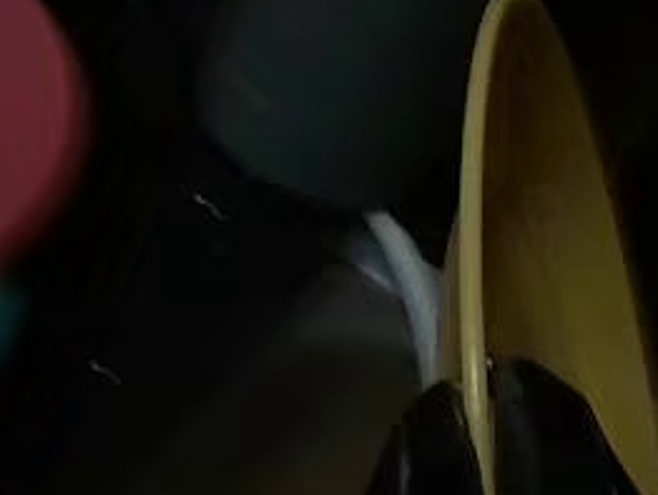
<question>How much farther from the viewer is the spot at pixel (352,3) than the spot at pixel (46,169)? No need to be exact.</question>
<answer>About 78 mm.</answer>
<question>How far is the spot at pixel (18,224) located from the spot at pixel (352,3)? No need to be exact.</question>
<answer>About 161 mm.</answer>
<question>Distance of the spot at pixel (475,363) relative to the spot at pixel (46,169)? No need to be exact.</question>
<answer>About 233 mm.</answer>
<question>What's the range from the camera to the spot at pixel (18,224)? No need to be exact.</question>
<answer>About 296 mm.</answer>
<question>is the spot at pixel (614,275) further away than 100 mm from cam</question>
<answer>Yep.</answer>
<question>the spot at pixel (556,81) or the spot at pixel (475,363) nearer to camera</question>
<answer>The spot at pixel (475,363).</answer>
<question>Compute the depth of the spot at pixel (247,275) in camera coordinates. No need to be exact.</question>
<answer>About 384 mm.</answer>
